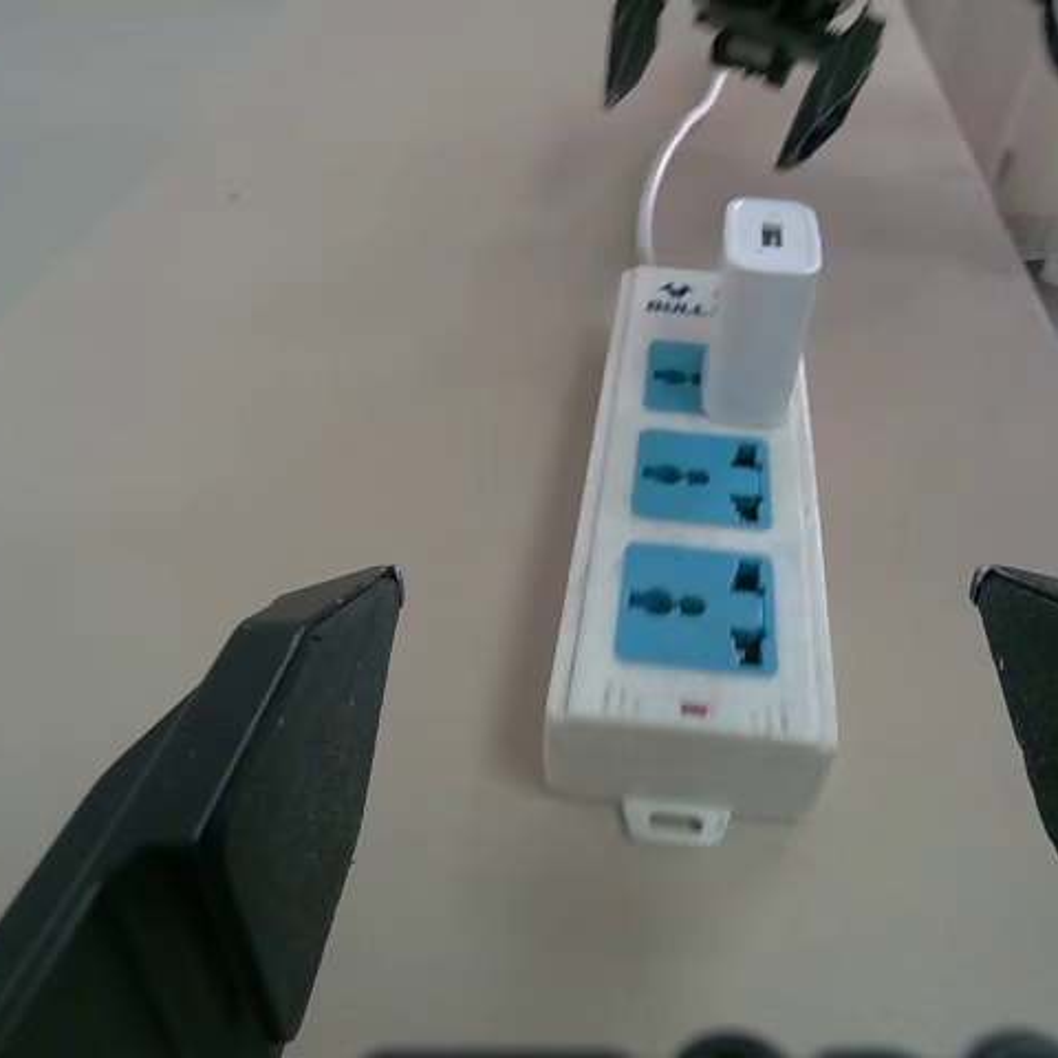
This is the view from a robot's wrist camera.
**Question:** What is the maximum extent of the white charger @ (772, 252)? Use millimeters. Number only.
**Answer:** 54

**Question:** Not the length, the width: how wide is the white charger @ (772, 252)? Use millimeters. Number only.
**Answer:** 21

